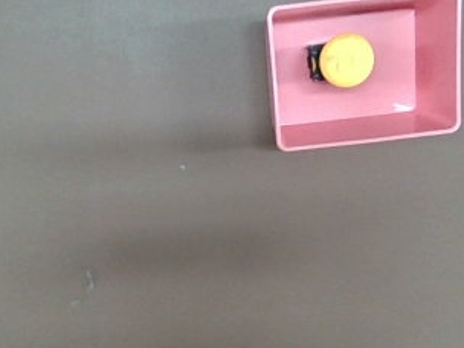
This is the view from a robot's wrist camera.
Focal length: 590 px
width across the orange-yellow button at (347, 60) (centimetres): 3.8
